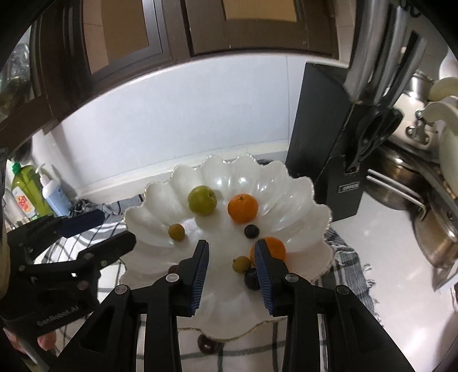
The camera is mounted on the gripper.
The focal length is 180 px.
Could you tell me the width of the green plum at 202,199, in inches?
1.9
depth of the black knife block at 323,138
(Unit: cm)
19.0
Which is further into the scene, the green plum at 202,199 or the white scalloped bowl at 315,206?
green plum
